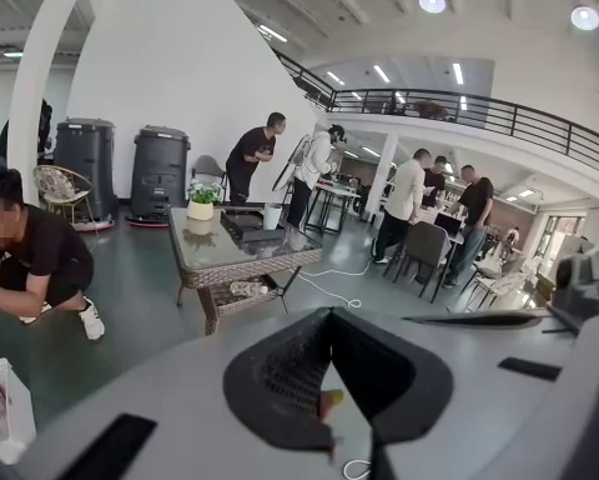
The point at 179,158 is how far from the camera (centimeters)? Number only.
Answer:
174.9
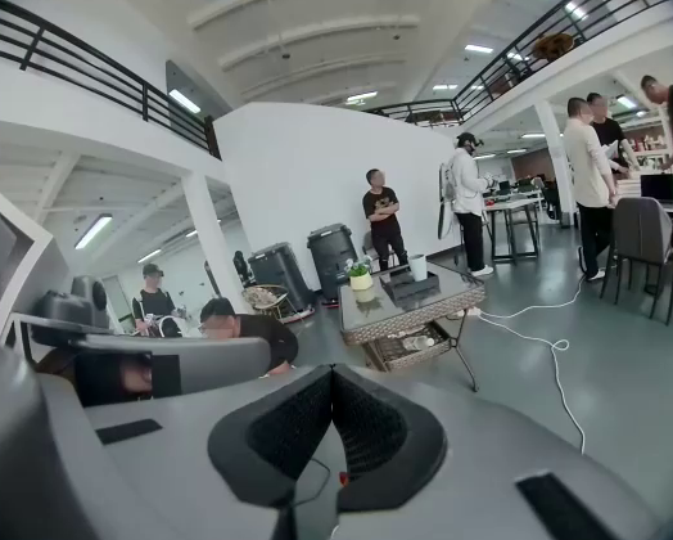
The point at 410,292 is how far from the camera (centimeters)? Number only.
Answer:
81.6
